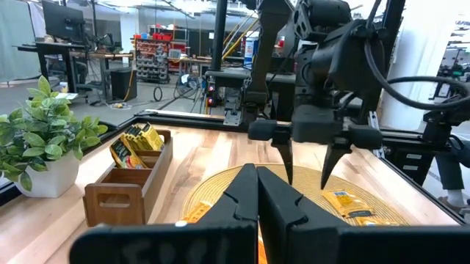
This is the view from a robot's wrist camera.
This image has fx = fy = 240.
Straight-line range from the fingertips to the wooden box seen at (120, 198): 11.0 in.
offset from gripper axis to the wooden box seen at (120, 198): 6.7 in left, 5.4 in down.
